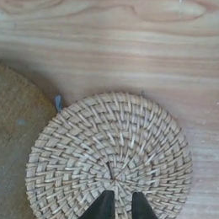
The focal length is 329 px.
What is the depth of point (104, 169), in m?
0.194
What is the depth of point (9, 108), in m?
0.175
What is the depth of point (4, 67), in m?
0.171
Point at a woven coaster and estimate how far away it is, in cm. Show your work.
Location: (109, 156)
Endpoints: (33, 145), (187, 194)
Apparent span = sqrt((187 - 33)^2 + (194 - 145)^2) = 162 px
True span: about 9.8 cm
Depth = focal length * true span / apparent span = 329 * 9.8 / 162 = 19.9 cm
